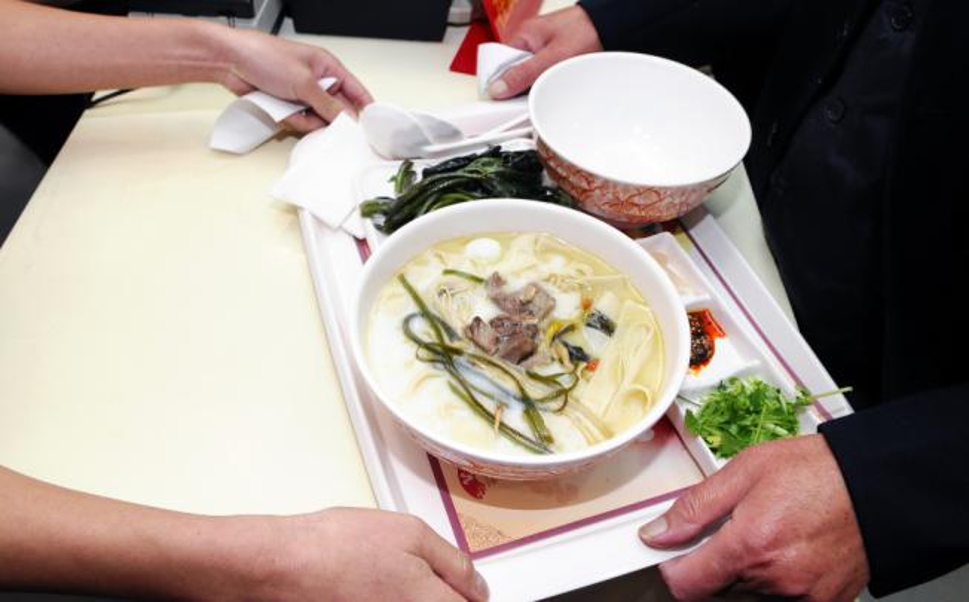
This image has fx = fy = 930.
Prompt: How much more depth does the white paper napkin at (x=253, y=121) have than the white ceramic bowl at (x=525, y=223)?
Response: From the viewpoint, the white paper napkin at (x=253, y=121) is farther than the white ceramic bowl at (x=525, y=223) by approximately 12.7 centimetres.

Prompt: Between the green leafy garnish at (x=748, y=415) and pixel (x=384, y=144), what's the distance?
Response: In the real scene, the green leafy garnish at (x=748, y=415) and pixel (x=384, y=144) are separated by 34.4 centimetres, point to point.

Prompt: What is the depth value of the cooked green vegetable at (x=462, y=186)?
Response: In this image, the depth of the cooked green vegetable at (x=462, y=186) is roughly 69.7 centimetres.

